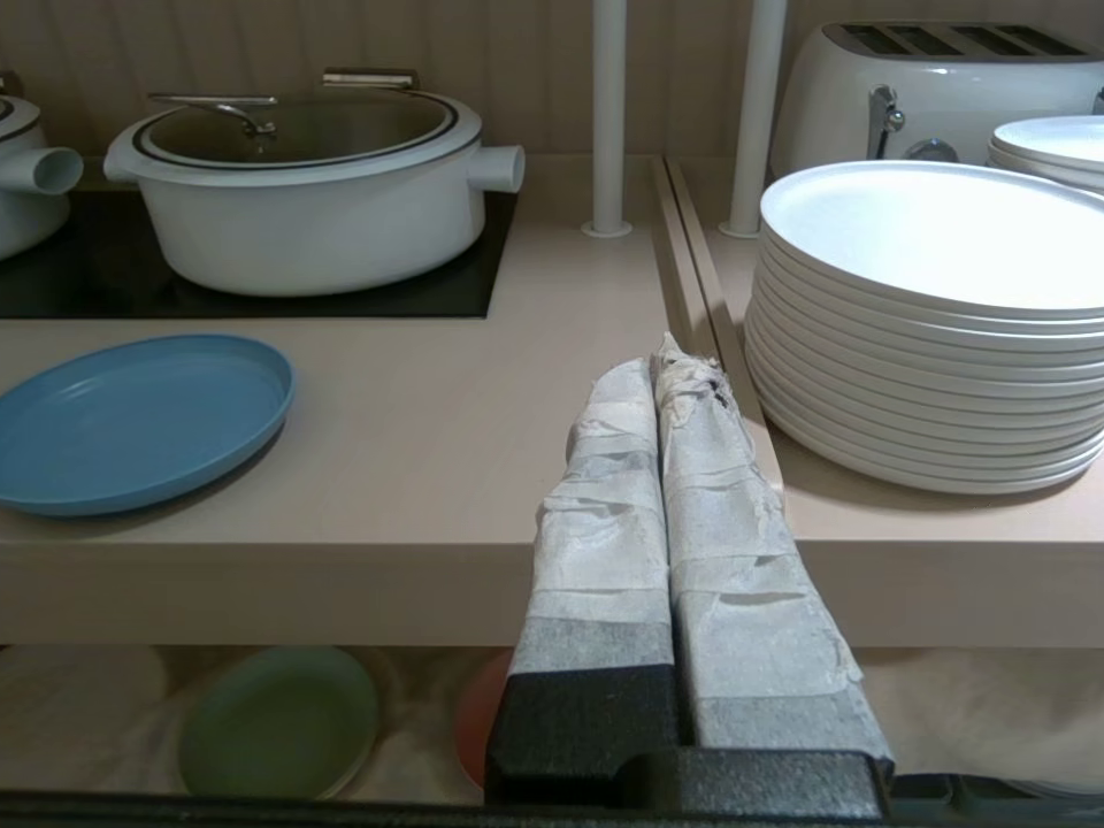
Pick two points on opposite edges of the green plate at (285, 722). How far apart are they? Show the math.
True size ≈ 19.4 cm
Endpoints: (185, 722), (377, 722)
Size in pixels = 377 - 185 = 192 px
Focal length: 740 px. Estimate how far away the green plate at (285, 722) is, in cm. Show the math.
Distance from the camera = focal length · true size / size in pixels = 740 · 19.4 / 192 = 74.8 cm
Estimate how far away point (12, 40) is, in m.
0.852
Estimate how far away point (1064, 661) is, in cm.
62.1
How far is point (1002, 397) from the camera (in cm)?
37.5
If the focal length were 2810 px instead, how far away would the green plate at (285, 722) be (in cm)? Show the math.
Distance from the camera = focal length · true size / size in pixels = 2810 · 19.4 / 192 = 283.9 cm
